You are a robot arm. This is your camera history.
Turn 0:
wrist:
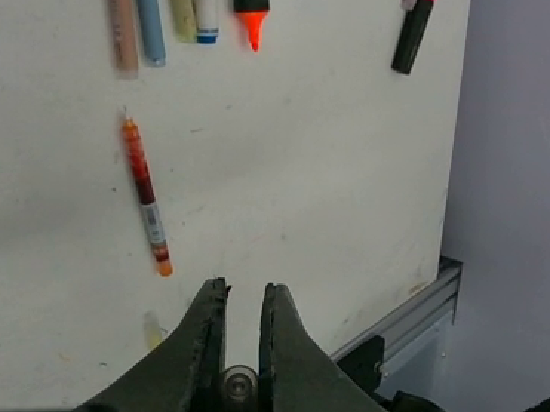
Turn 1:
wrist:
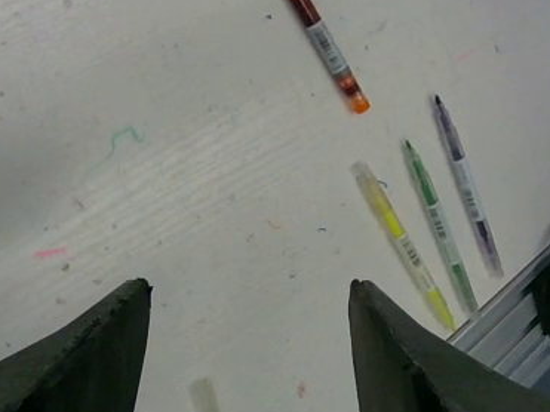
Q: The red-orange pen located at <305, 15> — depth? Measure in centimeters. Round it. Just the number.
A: 30
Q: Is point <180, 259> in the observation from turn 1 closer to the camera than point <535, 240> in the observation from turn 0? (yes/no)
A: Yes
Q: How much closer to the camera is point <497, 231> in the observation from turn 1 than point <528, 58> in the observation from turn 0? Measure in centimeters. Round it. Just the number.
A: 24
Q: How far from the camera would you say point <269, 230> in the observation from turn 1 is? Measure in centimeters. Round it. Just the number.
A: 32
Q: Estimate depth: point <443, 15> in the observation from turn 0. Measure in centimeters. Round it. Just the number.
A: 60
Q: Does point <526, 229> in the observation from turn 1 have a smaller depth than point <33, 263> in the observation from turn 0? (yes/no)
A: No
